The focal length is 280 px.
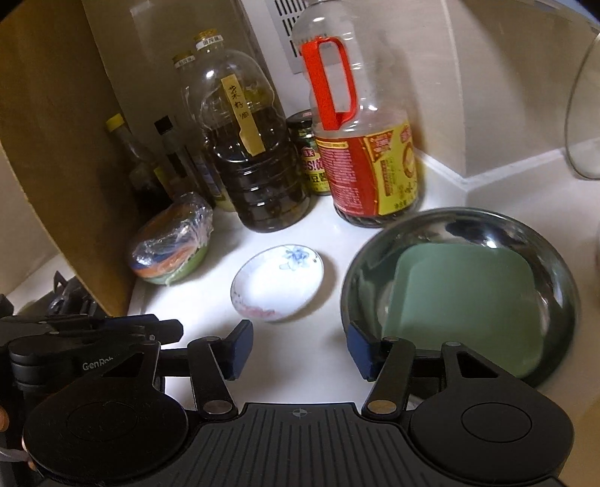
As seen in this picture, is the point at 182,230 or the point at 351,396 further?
the point at 182,230

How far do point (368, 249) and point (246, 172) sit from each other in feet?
0.60

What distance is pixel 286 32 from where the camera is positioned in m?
0.31

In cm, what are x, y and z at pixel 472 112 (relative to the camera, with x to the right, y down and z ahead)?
(17.0, -14.5, 20.9)

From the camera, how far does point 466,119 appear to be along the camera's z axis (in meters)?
0.21

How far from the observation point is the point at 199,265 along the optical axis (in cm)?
39.3

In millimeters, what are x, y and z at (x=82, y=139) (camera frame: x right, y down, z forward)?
(-321, -180, 299)

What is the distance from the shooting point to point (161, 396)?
57 millimetres

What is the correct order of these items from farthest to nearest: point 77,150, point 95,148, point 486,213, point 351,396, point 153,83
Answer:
1. point 153,83
2. point 95,148
3. point 77,150
4. point 486,213
5. point 351,396

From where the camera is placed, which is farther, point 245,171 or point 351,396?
point 245,171

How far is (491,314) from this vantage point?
7.78 inches

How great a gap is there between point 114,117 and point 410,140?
1.470ft

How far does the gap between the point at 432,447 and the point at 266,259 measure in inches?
11.78

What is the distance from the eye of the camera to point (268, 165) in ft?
1.11

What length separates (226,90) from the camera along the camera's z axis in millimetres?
266

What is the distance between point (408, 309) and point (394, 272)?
0.129 ft

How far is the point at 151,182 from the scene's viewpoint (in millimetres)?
438

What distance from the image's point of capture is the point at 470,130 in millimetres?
222

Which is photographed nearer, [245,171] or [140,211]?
[245,171]

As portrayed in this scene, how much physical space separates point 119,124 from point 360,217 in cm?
41.6

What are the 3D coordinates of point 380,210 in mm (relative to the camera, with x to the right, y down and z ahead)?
(93, -57, 308)

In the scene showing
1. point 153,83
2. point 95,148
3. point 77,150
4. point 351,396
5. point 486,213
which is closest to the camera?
point 351,396
